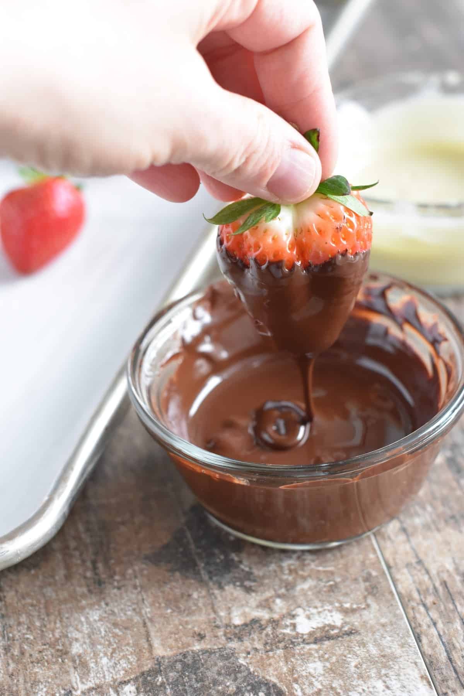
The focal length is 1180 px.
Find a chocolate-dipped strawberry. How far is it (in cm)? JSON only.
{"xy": [298, 265], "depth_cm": 33.0}
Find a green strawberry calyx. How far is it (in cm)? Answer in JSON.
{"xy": [273, 210], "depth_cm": 32.8}
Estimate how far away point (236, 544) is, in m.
0.376
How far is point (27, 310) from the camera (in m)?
0.485
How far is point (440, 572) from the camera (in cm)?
36.3
